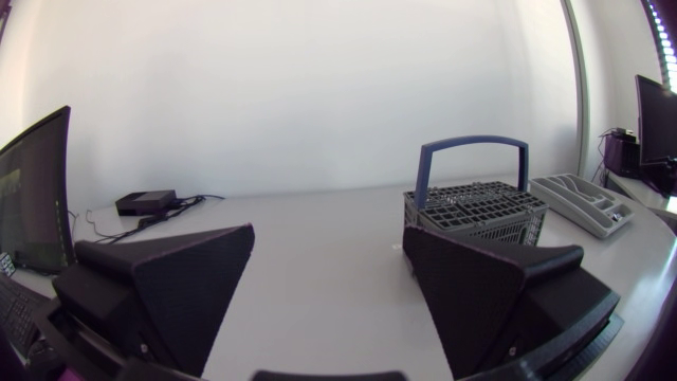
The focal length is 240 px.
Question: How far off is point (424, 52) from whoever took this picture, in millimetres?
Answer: I'd say 721 millimetres.

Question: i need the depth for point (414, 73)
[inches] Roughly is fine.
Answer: Roughly 29 inches from the viewpoint.

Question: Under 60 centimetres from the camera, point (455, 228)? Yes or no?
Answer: yes

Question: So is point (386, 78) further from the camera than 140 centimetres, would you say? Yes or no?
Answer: no

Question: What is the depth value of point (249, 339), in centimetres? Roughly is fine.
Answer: Point (249, 339) sits about 24 centimetres away.

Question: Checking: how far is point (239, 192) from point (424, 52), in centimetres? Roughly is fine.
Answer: It's about 82 centimetres.

